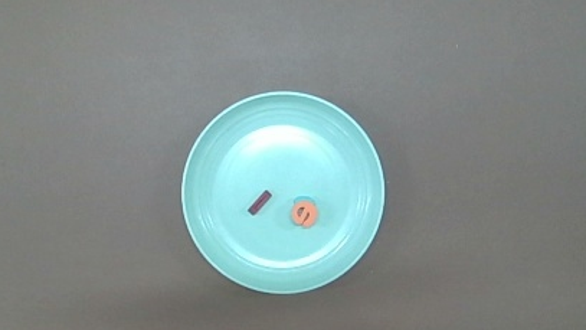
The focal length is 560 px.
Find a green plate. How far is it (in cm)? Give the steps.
Position in the image: (242, 244)
Opposite edges: (182, 193), (385, 193)
Size in the image = 385 - 182 = 203 px
Physical size: about 19.8 cm
Depth = focal length * physical size / size in the image = 560 * 19.8 / 203 = 54.6 cm
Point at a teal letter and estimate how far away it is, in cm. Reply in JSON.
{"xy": [301, 198], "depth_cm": 56.0}
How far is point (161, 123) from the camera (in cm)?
56.2
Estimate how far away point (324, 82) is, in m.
0.554
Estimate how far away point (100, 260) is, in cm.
58.0
